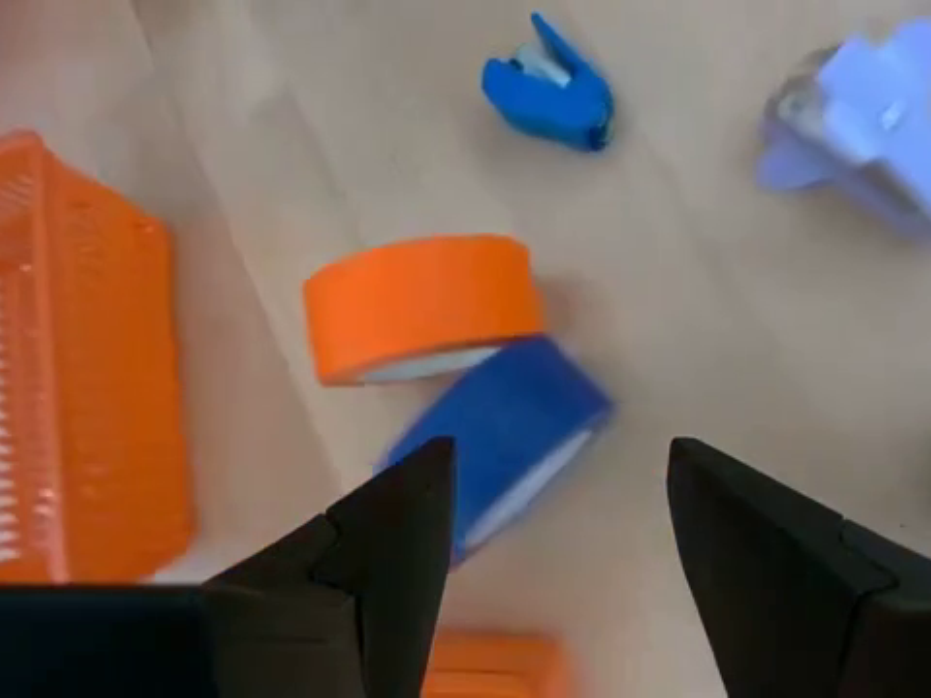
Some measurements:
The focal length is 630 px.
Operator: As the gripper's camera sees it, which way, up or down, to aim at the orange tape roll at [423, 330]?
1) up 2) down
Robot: 1) up
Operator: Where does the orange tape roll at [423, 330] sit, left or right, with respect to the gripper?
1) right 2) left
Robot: 2) left
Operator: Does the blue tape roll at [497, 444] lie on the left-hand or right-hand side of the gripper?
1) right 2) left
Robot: 2) left
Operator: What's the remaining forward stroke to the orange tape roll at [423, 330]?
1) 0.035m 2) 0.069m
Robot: 1) 0.035m
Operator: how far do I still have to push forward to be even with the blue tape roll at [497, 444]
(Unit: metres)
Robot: 0.021m
